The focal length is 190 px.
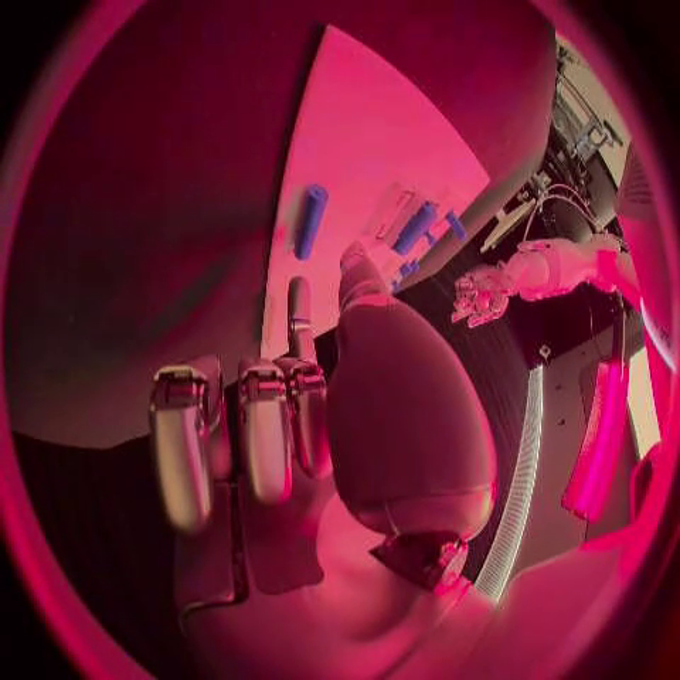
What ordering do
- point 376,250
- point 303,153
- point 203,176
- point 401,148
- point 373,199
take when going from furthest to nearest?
point 376,250
point 373,199
point 401,148
point 303,153
point 203,176

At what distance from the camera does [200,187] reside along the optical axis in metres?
0.07

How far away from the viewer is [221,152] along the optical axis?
0.07 metres

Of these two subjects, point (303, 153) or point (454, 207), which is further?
point (454, 207)

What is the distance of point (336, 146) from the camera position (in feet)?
0.33

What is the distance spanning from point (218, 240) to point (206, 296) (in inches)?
1.90

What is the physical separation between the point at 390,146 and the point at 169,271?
0.18 metres

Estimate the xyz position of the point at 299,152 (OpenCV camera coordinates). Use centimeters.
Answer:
(-2.2, -8.9, 9.1)

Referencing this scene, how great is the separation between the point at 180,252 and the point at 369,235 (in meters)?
0.19

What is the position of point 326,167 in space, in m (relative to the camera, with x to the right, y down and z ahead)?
(-0.007, -0.094, 0.111)

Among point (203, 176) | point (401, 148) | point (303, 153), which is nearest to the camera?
point (203, 176)

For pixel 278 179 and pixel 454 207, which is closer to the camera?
pixel 278 179

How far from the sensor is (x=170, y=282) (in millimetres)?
100

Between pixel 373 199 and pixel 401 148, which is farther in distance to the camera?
pixel 373 199

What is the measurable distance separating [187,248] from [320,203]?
89 mm

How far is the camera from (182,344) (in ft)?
0.51

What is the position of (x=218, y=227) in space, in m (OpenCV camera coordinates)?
(-0.074, -0.056, 0.099)

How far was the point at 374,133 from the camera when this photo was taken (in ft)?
0.34

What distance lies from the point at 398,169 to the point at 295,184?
4.02 inches

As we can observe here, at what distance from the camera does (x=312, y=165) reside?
10.3 centimetres

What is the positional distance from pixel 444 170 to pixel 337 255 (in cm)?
15.8

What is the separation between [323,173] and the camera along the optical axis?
11.4cm

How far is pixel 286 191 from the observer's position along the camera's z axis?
110 mm
